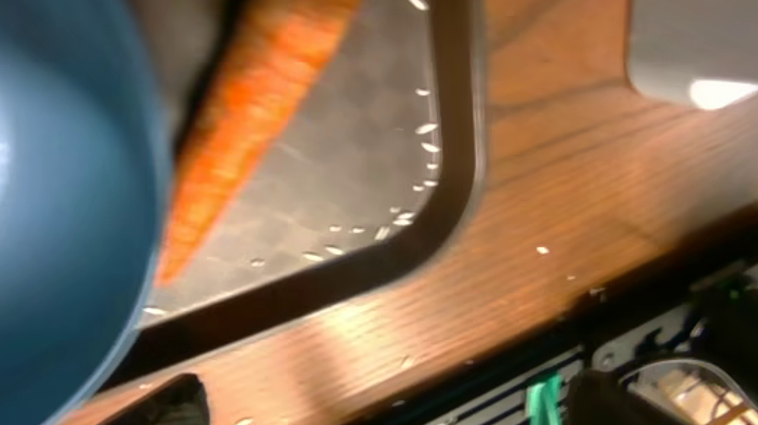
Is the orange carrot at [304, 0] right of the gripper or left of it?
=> left
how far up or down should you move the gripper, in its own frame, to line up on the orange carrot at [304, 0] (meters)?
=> 0.072 m up
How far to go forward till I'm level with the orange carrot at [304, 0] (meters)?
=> 0.064 m
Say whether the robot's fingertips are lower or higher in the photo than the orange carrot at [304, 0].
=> lower
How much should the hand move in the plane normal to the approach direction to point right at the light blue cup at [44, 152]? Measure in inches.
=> 3.8 in to the left, then 1.3 in up
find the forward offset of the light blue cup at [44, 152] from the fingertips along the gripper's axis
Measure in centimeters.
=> 6.0 cm
